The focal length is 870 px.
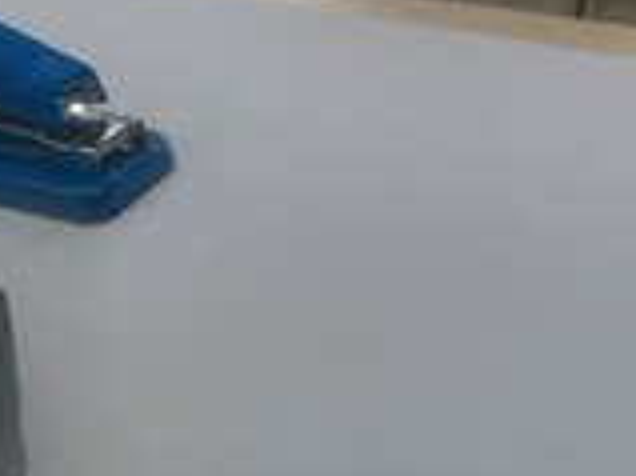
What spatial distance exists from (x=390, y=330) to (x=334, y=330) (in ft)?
0.049

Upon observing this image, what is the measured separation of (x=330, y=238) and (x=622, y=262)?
8.7 cm

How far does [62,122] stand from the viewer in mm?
274

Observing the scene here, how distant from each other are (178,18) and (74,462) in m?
0.282

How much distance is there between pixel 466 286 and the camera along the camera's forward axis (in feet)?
0.802

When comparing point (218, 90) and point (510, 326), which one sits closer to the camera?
point (510, 326)

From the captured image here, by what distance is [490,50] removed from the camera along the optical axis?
394 millimetres

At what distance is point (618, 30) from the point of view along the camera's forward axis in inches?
18.71

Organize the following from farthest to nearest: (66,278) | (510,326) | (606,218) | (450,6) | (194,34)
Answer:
(450,6) > (194,34) > (606,218) > (66,278) > (510,326)

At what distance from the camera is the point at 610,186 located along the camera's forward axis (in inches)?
11.45

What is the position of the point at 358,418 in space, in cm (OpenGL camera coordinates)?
(0.9, -4.2, -20.3)

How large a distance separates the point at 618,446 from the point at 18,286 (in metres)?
0.165

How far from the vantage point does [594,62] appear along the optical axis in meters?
0.381

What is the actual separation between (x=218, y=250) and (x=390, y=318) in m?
0.059

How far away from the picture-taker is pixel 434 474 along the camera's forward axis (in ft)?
0.616

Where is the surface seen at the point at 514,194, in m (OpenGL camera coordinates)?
(0.065, 0.014, -0.286)

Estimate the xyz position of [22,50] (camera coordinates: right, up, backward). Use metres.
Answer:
(-0.095, 0.060, -0.283)

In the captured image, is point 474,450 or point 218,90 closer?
point 474,450

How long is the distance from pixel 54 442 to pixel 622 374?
137 millimetres

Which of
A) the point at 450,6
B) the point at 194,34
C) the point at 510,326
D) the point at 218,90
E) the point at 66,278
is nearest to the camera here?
the point at 510,326

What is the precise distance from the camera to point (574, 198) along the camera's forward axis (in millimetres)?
284

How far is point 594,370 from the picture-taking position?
0.214 meters

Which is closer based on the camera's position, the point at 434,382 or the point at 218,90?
the point at 434,382
